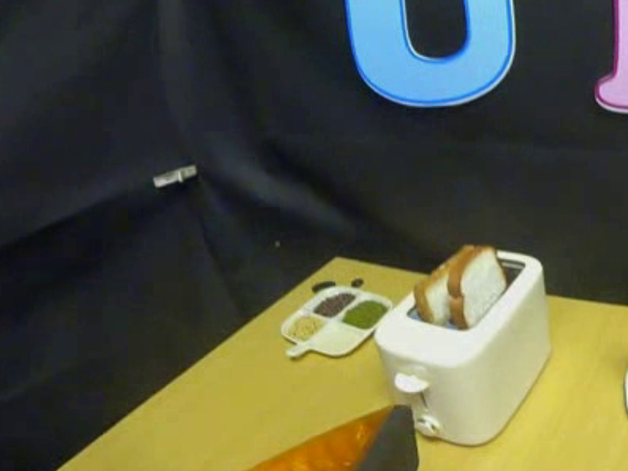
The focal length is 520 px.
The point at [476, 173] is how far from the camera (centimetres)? About 80.9 centimetres from the camera.
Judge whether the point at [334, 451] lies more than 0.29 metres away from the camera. No.
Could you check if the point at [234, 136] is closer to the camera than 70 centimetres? No.
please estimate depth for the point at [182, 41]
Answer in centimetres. Roughly 116.5 centimetres.
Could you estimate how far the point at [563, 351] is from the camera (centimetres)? 64.0 centimetres.
